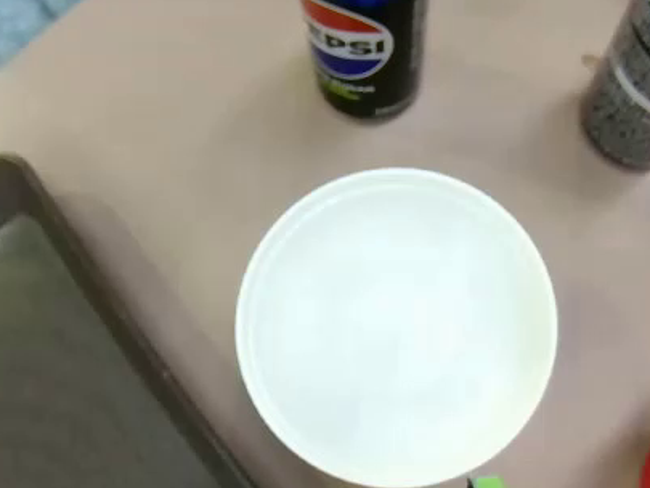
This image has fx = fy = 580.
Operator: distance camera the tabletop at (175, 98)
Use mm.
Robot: 287mm
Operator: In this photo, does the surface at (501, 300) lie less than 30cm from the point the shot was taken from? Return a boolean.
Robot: true
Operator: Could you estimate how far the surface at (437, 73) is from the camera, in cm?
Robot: 27.6cm
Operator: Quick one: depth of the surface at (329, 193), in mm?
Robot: 210mm
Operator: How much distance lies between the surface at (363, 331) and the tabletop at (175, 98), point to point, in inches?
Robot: 6.3in
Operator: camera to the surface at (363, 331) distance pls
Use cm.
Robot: 20.8cm
